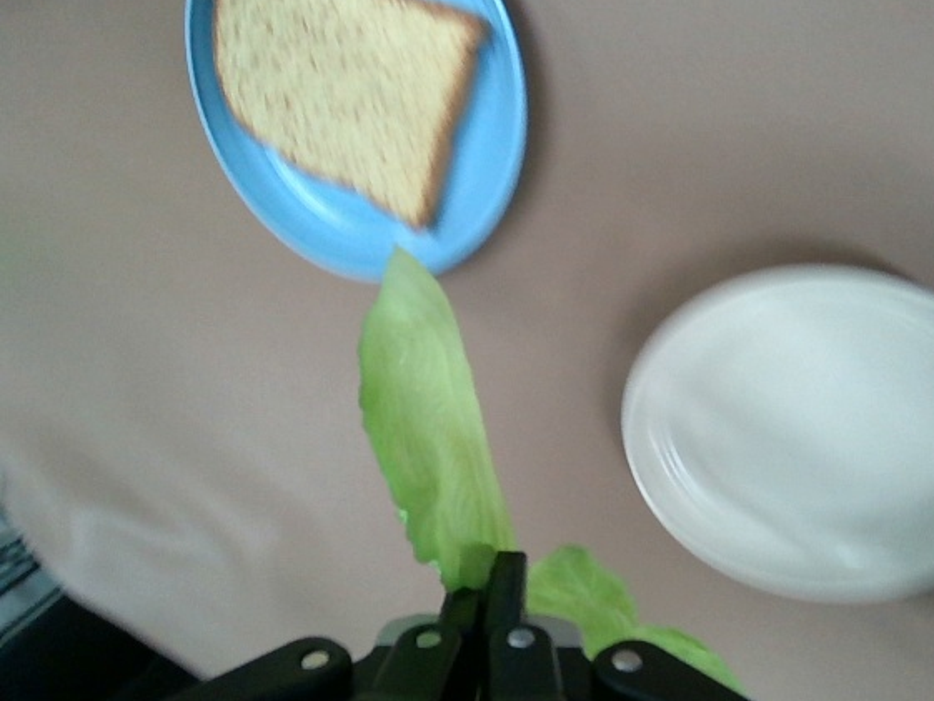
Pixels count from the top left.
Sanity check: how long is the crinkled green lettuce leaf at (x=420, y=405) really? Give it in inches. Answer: Approximately 2.9in
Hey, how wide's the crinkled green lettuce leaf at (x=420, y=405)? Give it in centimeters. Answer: Approximately 2.7cm
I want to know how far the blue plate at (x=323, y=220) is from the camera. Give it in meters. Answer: Approximately 0.414m
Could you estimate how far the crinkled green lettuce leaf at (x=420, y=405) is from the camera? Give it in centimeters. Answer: Approximately 15.2cm
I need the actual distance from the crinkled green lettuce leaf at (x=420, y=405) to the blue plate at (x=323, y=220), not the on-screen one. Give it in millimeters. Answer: Approximately 301mm
